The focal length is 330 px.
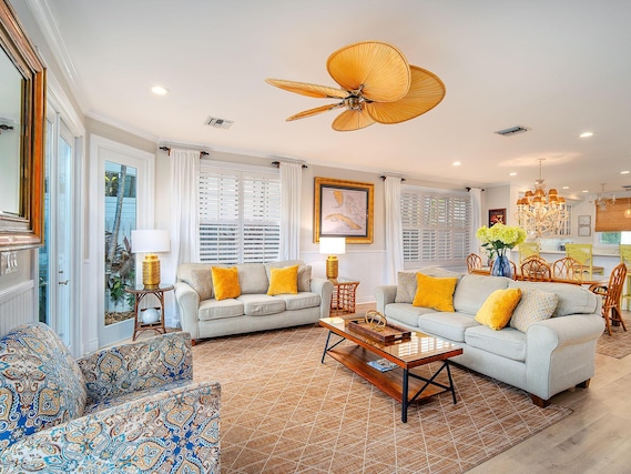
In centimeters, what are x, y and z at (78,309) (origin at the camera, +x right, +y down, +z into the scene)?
(-239, 72, 320)

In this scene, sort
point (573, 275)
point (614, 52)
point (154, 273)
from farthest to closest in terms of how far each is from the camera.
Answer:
1. point (573, 275)
2. point (154, 273)
3. point (614, 52)

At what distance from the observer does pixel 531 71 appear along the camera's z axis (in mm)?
2589

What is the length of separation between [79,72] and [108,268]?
2162mm

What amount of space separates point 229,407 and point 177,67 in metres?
2.70

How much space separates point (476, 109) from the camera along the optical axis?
11.0ft

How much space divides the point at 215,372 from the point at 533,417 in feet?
8.59

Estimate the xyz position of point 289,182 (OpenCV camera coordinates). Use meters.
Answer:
(-0.43, -0.90, 5.38)

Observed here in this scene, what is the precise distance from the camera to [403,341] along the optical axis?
2746mm

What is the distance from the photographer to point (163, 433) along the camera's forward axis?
1.23 metres

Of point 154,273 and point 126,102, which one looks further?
point 154,273

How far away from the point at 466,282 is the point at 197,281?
10.7 feet

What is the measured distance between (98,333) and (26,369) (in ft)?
9.70

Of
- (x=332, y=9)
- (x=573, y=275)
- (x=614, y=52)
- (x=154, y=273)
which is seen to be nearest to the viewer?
(x=332, y=9)

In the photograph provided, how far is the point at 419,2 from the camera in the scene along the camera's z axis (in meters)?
1.84

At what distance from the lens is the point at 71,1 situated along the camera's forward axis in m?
1.83

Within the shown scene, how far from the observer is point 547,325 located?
2529 mm

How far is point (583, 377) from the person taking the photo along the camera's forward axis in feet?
9.24

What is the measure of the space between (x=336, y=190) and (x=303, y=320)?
8.35 feet

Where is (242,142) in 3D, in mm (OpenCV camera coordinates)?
(-1069, -1370, 4692)

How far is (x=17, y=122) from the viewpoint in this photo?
1.54 meters

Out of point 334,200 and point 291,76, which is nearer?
point 291,76

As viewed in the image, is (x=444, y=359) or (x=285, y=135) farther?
(x=285, y=135)
